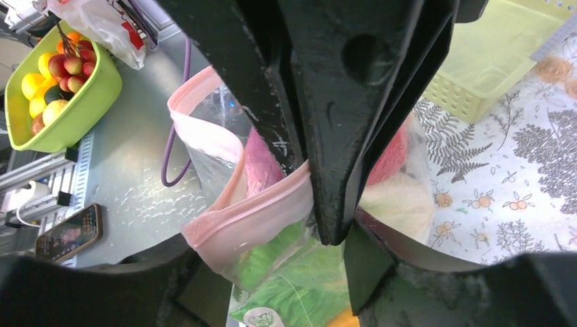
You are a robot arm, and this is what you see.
Where along the depth axis is the spot at pixel (172, 261), counting from the camera?
Approx. 7.0 centimetres.
Distance from the spot at pixel (395, 38) to the spot at pixel (15, 201)?
Approx. 92.8 centimetres.
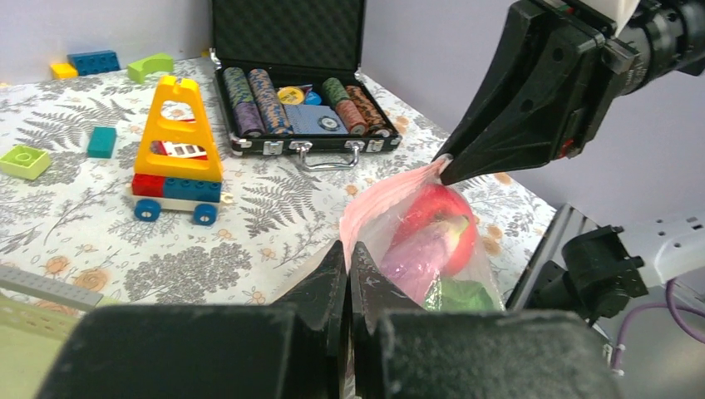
Where along the depth axis is the spot at pixel (274, 121), counting from the camera?
Approx. 55.6 centimetres.
Distance from the spot at pixel (162, 224) to the spot at pixel (667, 170)?
Approx. 80.4 centimetres.
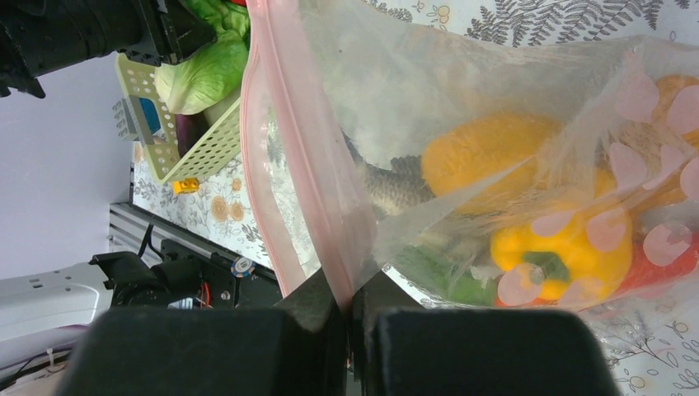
Where along the depth axis is the spot at pixel (65, 347), counting from the camera?
Approx. 70.6 centimetres.
Distance from the spot at pixel (65, 347) to the spot at pixel (105, 270)?
Approx. 42.2 centimetres.
